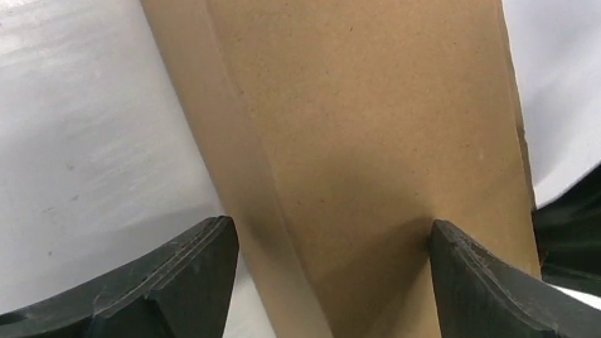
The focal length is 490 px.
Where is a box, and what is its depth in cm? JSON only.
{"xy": [342, 56], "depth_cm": 12.8}
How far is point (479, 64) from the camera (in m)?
0.158
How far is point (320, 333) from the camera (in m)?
0.147
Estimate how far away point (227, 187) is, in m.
0.152
